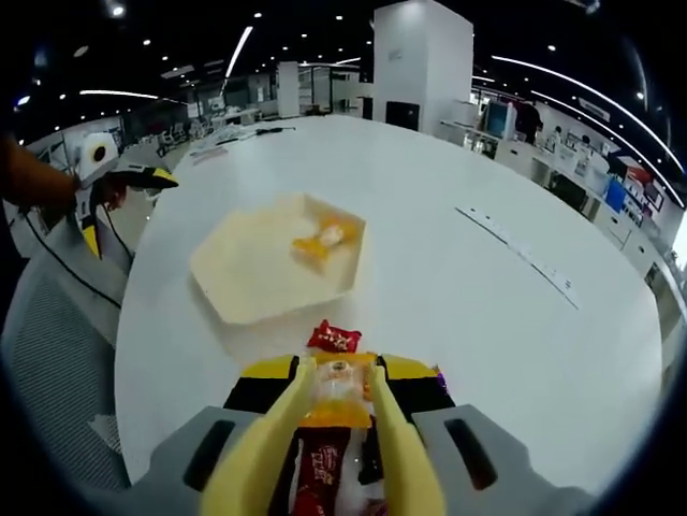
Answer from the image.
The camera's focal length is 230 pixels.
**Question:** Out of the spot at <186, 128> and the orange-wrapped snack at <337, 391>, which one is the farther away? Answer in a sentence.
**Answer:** Looking at the spot at <186, 128> and the orange-wrapped snack at <337, 391>, the one further back is the spot at <186, 128>.

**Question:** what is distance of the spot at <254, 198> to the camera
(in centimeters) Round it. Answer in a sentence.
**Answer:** Measured from the camera, the spot at <254, 198> is 41 cm away.

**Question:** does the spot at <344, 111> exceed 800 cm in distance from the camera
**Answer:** nope

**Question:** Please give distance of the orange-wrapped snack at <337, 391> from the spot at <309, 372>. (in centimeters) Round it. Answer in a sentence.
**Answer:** The estimated distance from the spot at <309, 372> to the orange-wrapped snack at <337, 391> is 6 cm.

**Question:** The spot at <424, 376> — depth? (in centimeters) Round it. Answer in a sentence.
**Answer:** In this image, the depth of the spot at <424, 376> is roughly 8 cm.

